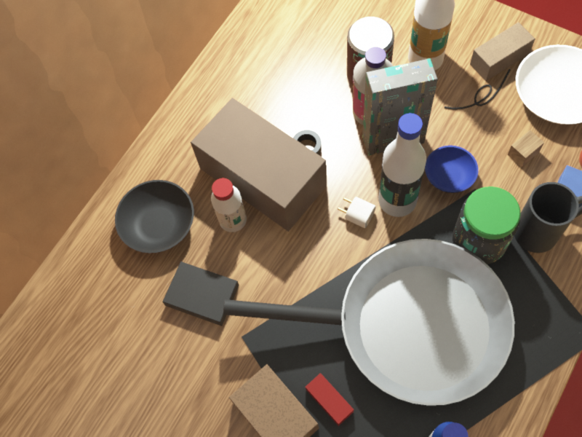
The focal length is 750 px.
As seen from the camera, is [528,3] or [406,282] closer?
[406,282]

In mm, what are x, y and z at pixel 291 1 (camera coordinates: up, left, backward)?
(389, -1, -1344)

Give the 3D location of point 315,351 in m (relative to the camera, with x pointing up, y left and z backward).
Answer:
(-0.192, -0.035, -1.086)

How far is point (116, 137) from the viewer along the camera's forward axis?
46.82 inches

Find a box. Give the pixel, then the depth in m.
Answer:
(273, 407), 1.013 m

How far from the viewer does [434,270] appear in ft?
3.67

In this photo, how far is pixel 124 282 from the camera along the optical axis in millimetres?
1147

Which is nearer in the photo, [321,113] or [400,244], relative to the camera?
[400,244]

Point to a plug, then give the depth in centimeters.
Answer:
(359,211), 114.3 centimeters

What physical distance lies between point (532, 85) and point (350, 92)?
299 millimetres

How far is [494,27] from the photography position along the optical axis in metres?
1.29

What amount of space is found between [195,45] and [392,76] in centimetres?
39.4

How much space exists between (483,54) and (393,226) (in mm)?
328

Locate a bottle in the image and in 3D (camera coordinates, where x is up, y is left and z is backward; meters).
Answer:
(402, 168), at (0.068, -0.153, -1.027)

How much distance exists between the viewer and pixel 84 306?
44.73 inches

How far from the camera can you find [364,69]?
1.12 meters

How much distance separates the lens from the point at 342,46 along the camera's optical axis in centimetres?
129.8

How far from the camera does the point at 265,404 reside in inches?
39.98

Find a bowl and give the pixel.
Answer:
(154, 216)

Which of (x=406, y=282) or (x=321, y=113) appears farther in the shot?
(x=321, y=113)

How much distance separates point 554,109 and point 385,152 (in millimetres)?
354
